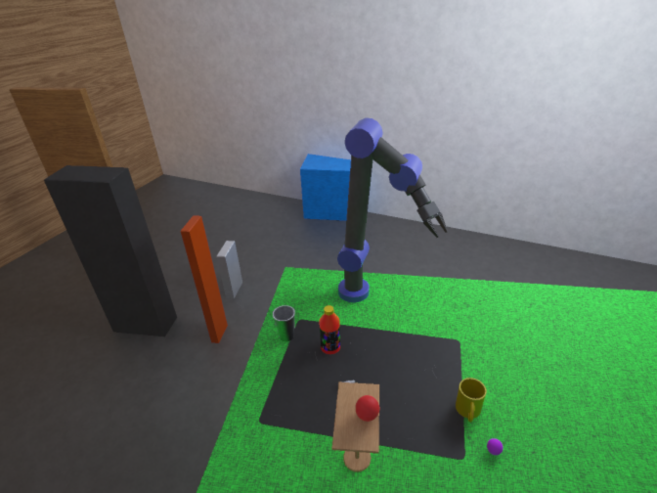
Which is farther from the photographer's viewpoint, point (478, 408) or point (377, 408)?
point (478, 408)

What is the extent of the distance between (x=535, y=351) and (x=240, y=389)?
37.73 inches

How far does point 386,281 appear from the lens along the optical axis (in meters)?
1.701

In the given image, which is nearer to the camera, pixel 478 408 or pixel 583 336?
pixel 478 408

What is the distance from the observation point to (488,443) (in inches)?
43.09

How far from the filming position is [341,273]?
175.4 cm

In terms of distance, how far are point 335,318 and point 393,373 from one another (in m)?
0.249

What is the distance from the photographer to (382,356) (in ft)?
4.533

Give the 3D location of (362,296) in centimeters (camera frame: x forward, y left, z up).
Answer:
(159.2, -12.8, -19.0)

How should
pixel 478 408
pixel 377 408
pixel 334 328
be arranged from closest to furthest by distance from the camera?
pixel 377 408 → pixel 478 408 → pixel 334 328

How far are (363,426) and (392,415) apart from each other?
0.267 m

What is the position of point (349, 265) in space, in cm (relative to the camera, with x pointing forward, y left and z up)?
(151.5, -7.6, -6.9)

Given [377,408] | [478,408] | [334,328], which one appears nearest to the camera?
[377,408]

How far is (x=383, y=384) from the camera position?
129.1 cm

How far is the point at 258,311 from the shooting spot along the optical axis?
2.866 m

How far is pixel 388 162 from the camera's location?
4.313 feet

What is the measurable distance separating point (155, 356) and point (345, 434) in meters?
1.963

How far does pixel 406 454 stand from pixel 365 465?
11.5 cm

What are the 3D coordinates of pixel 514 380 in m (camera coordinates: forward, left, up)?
(1.287, -0.573, -0.410)

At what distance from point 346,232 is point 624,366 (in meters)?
0.981

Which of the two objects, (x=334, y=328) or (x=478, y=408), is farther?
(x=334, y=328)

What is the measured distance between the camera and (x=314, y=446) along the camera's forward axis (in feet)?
3.737

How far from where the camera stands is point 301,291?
1.671 m
